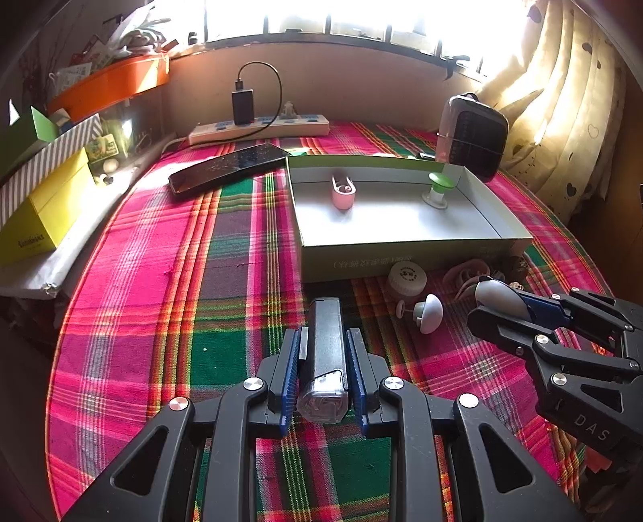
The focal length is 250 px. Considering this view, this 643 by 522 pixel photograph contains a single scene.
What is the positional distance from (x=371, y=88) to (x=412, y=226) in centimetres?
44.2

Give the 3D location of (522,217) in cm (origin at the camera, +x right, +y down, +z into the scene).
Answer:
(31.2, -8.7, 28.4)

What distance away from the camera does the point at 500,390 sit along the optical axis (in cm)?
12.4

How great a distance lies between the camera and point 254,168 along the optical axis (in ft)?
0.903

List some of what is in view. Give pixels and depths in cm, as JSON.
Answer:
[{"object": "black phone", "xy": [228, 167], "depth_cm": 27.2}, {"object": "dark rectangular flashlight", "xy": [325, 353], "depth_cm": 10.2}, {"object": "plaid tablecloth", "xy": [160, 305], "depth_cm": 15.3}, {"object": "white mushroom-shaped knob", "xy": [426, 313], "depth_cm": 13.9}, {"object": "power strip", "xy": [301, 128], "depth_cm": 37.8}]

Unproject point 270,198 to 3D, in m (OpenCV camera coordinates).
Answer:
(-0.053, -0.077, 0.245)

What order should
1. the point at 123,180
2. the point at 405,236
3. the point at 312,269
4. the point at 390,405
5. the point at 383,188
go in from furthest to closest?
the point at 123,180 → the point at 383,188 → the point at 405,236 → the point at 312,269 → the point at 390,405

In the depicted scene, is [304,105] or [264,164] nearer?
[264,164]

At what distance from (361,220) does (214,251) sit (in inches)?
5.27

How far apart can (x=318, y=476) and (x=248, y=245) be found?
6.85 inches

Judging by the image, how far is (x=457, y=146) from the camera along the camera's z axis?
290 mm

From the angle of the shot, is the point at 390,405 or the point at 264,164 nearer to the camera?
the point at 390,405

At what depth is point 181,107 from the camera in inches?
16.33

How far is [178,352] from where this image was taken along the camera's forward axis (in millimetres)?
133

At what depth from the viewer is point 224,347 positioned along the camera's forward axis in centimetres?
14.0

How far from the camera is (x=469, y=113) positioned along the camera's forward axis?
0.251 metres

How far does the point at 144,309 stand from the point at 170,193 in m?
0.166

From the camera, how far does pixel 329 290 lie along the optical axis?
0.173 m
